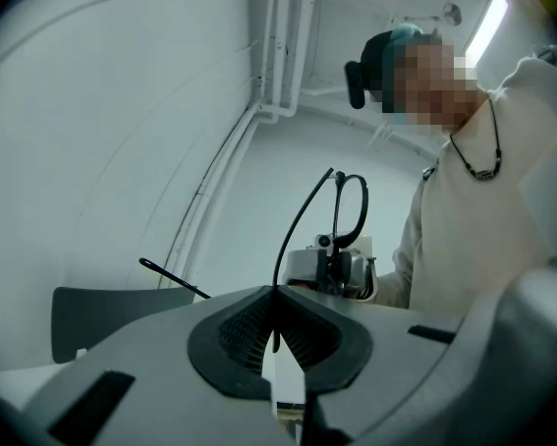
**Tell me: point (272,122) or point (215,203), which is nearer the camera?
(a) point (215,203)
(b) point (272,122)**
a

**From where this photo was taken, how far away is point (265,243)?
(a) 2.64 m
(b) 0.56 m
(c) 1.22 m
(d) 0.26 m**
c

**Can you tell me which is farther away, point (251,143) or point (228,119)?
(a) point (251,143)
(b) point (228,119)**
a

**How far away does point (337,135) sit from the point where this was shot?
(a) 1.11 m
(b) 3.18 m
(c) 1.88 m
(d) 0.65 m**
c

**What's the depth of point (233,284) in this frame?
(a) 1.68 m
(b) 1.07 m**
b

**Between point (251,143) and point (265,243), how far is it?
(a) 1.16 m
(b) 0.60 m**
a

